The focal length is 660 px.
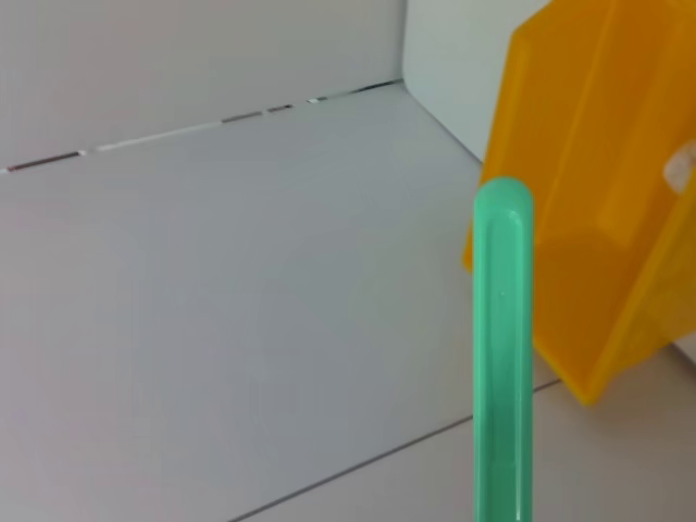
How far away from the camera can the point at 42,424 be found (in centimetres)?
44.9

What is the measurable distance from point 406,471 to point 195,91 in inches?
16.95

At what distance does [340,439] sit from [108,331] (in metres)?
0.199

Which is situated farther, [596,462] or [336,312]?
[336,312]

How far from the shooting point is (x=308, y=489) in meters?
0.419

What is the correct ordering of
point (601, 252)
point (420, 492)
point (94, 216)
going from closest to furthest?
point (420, 492)
point (601, 252)
point (94, 216)

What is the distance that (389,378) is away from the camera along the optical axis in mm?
477

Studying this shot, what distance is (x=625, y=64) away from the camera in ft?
1.332

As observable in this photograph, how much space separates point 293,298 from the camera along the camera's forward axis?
1.739 feet

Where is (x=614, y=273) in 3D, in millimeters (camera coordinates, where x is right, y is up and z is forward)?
(199, -7, 485)

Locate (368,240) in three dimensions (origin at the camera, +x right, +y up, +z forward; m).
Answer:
(0.024, 0.020, 0.579)

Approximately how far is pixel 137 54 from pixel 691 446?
1.821ft

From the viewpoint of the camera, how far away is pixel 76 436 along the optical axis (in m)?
0.443

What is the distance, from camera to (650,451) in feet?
1.446

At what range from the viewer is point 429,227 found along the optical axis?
592mm

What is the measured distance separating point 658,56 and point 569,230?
14.2 centimetres

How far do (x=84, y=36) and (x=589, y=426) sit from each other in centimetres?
52.2

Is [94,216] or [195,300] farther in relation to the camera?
[94,216]

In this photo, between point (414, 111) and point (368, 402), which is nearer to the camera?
point (368, 402)

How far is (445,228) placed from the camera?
59.1cm

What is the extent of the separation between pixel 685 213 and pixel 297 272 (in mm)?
315

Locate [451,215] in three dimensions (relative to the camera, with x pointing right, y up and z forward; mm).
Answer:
(102, 44, 604)

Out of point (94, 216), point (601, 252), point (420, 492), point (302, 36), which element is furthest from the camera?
point (302, 36)
